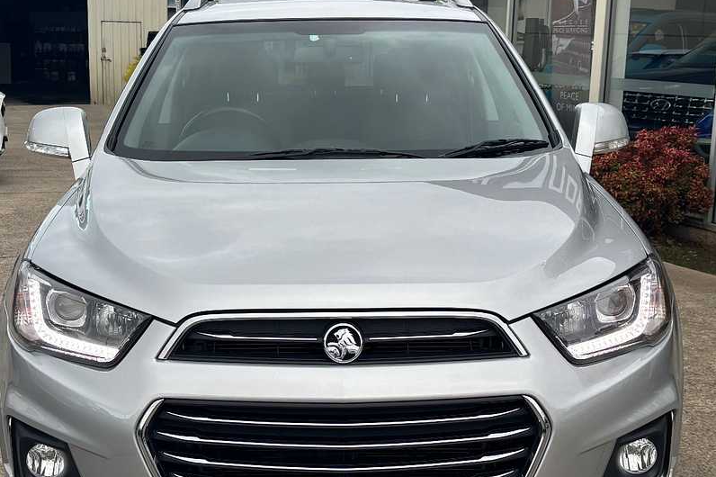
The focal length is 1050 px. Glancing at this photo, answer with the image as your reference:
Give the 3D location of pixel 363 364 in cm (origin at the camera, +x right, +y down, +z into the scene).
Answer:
(1, 28, 237)

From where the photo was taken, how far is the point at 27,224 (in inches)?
345

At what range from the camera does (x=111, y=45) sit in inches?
992

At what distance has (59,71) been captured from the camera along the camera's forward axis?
127 feet

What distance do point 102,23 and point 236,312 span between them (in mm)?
24208

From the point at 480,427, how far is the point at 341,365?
0.35 meters

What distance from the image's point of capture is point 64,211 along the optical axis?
3.10m

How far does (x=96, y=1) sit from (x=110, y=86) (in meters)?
2.10

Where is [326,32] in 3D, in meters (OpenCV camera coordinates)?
(-0.12, -0.78, 4.00)

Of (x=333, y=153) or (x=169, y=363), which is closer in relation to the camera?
(x=169, y=363)

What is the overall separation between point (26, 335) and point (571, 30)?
8.39m

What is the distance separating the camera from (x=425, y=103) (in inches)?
148

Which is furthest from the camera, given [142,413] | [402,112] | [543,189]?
[402,112]

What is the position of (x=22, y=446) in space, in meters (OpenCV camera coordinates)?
(-0.82, 0.51, 2.52)

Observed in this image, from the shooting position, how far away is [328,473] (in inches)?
92.9

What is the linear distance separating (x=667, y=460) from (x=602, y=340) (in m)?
0.37

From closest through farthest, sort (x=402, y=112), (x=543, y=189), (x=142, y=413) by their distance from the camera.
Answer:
(x=142, y=413), (x=543, y=189), (x=402, y=112)

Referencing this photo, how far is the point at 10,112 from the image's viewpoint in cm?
2255

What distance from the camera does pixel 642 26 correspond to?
9.09 meters

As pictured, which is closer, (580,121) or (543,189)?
(543,189)

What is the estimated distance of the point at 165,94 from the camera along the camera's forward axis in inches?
150

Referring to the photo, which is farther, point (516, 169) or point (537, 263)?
point (516, 169)

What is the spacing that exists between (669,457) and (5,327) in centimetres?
173
